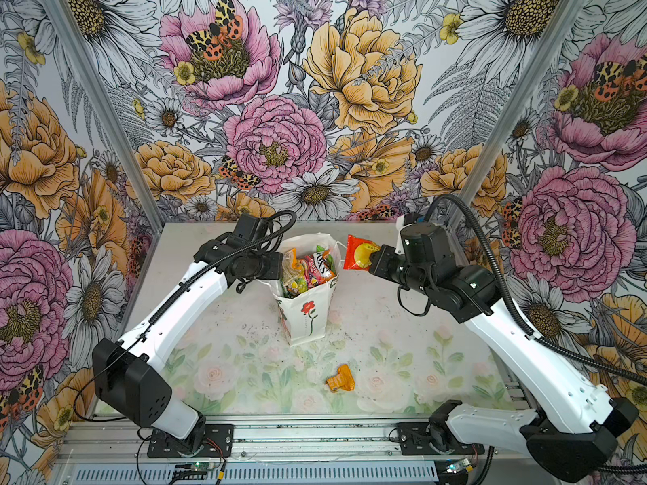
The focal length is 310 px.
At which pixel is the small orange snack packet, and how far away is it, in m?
(343, 380), 0.838 m
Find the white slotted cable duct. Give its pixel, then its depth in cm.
(417, 471), 72.3 cm
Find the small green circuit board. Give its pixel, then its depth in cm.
(453, 468), 72.9 cm
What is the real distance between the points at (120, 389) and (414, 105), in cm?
100.6
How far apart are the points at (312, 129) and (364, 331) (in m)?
0.65
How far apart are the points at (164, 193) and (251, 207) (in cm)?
32.7
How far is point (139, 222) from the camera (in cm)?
112.3
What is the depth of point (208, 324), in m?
0.95
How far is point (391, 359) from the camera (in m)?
0.89
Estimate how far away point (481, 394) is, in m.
0.83
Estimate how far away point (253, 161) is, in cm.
105.0
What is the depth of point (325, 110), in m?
0.93
